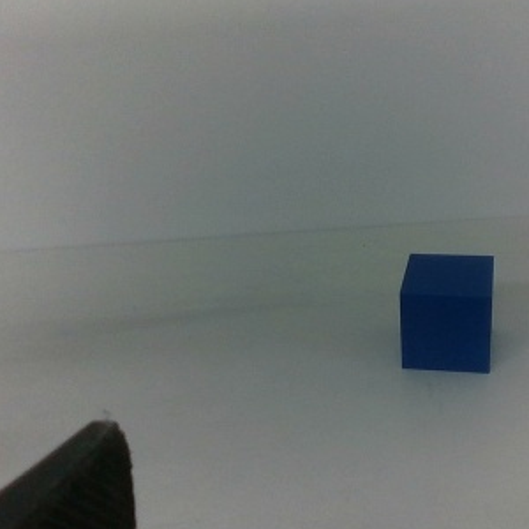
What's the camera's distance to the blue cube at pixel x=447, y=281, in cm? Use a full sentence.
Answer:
The range from the camera to the blue cube at pixel x=447, y=281 is 45.1 cm.
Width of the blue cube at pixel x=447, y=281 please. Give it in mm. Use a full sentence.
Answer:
The true width of the blue cube at pixel x=447, y=281 is 50 mm.
